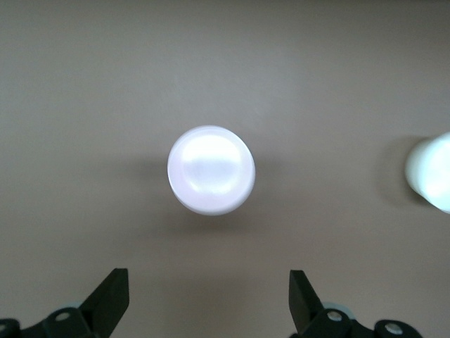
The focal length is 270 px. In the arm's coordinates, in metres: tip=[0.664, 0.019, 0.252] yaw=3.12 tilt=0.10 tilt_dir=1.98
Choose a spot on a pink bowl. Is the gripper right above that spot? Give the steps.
Pink bowl: pixel (211, 170)
Spot straight below the gripper: (213, 182)
Gap right in the picture ≈ -0.001 m
Gap up in the picture ≈ 0.018 m
Picture right, in the arm's axes = (cos(yaw), sin(yaw)) = (cos(3.12), sin(3.12)) = (-1.000, 0.022)
Picture up, in the arm's axes = (-sin(yaw), cos(yaw)) = (-0.022, -1.000)
Move = gap right * picture right + gap up * picture up = -0.001 * (-1.000, 0.022) + 0.018 * (-0.022, -1.000) = (0.001, -0.018) m
New position = tip + move = (0.664, 0.019) + (0.001, -0.018) = (0.665, 0.001) m
Distance to move = sqrt(0.001^2 + (-0.018)^2) = 0.018 m
Lined up (within 0.02 m)? 0.018 < 0.02, so yes
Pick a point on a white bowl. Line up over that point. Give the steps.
White bowl: pixel (432, 173)
Spot straight below the gripper: (213, 182)
Gap right in the picture ≈ 0.324 m
Gap up in the picture ≈ 0.011 m
Picture right, in the arm's axes = (cos(yaw), sin(yaw)) = (cos(3.12), sin(3.12)) = (-1.000, 0.022)
Picture up, in the arm's axes = (-sin(yaw), cos(yaw)) = (-0.022, -1.000)
Move = gap right * picture right + gap up * picture up = 0.324 * (-1.000, 0.022) + 0.011 * (-0.022, -1.000) = (-0.324, -0.004) m
New position = tip + move = (0.664, 0.019) + (-0.324, -0.004) = (0.340, 0.015) m
Distance to move = sqrt((-0.324)^2 + (-0.004)^2) = 0.324 m
Already lined up (within 0.02 m)? 0.324 >= 0.02, so no
